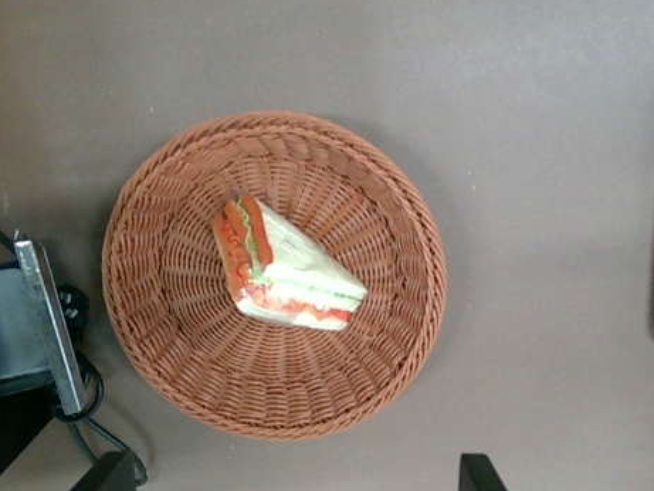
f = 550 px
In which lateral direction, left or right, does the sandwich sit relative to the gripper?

left

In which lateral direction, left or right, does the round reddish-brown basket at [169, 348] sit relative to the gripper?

left

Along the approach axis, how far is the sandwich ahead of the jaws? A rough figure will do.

around 24 centimetres

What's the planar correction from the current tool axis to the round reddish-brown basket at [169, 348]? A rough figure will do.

15 centimetres left, 7 centimetres down

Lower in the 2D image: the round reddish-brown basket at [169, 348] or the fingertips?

the fingertips

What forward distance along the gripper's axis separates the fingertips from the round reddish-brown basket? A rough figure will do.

around 35 centimetres

